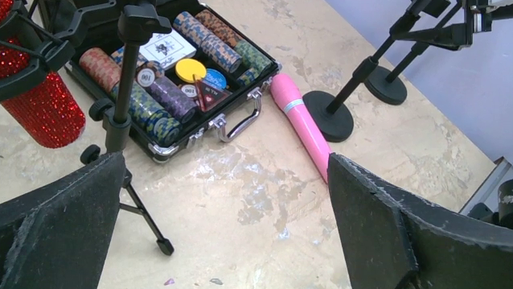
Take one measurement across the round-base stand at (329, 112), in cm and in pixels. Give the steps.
Real size ~ 10.4 cm
Edge pixels: (317, 91), (345, 139)
Size in pixels = sqrt((345 - 317)**2 + (139 - 91)**2) = 56 px
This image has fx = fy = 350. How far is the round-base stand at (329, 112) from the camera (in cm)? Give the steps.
Distance from the camera = focal length * real size / size in pixels = 350 * 10.4 / 56 = 65.0 cm
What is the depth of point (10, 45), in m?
0.170
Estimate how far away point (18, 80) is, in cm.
17.0
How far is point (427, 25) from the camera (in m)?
0.798
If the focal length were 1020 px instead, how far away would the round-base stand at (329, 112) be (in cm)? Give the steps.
Distance from the camera = focal length * real size / size in pixels = 1020 * 10.4 / 56 = 189.4 cm
